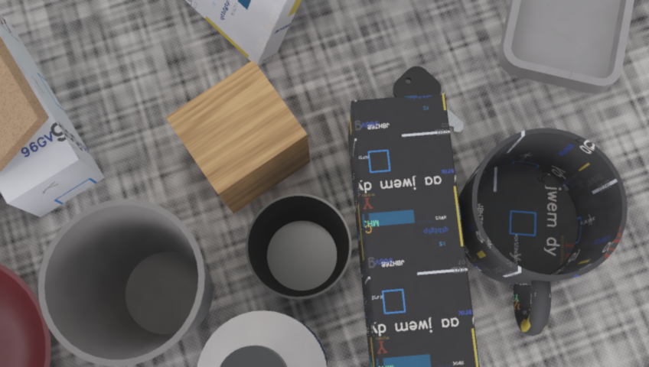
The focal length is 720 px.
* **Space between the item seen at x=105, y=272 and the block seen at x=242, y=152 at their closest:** 3 cm
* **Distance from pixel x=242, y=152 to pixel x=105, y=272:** 10 cm
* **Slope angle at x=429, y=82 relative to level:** 0 deg
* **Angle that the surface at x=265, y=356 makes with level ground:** 0 deg
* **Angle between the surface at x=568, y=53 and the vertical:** 90 deg
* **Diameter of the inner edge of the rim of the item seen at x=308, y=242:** 6 cm
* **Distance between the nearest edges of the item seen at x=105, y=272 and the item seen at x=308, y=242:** 2 cm
